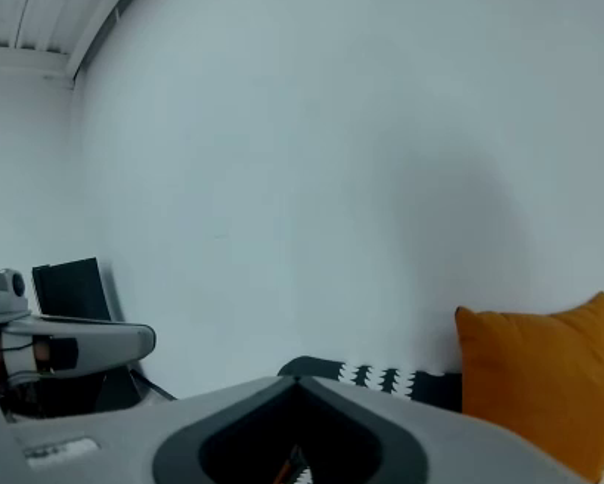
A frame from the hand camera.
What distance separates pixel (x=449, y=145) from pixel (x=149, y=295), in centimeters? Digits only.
125.8
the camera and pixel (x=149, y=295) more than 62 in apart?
no
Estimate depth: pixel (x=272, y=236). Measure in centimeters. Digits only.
58.5
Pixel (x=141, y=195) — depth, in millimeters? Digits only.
884
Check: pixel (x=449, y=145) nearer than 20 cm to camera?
no
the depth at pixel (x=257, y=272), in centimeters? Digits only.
62.1
